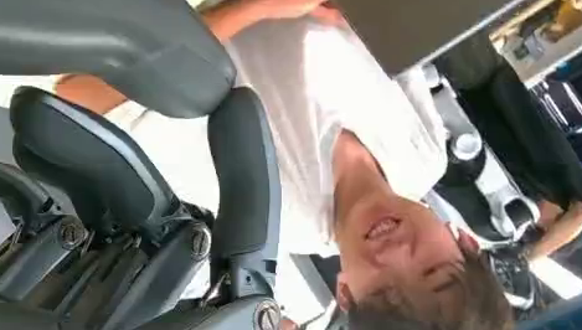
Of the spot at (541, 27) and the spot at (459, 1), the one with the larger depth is the spot at (541, 27).
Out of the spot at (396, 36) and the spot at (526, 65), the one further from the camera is the spot at (526, 65).
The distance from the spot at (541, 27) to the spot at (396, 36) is 8.4 ft.
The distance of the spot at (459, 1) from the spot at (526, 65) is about 8.4 ft.
